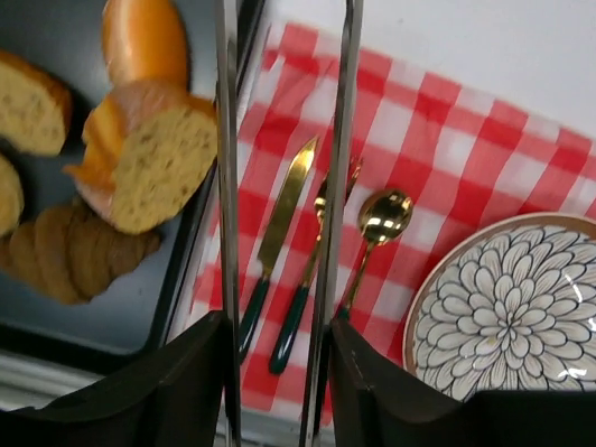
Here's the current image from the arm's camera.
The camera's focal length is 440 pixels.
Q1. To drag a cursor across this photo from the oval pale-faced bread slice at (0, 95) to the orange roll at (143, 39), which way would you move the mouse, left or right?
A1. right

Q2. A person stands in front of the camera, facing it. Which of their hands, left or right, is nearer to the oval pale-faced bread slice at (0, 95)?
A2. right

